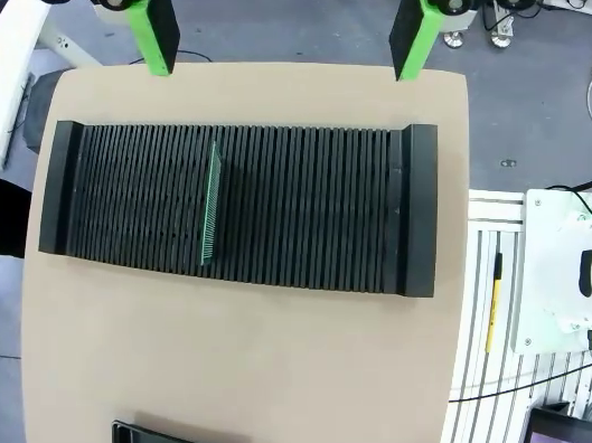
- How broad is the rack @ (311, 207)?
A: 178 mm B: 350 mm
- A
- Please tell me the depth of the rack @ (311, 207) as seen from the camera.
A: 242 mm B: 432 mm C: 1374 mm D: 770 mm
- B
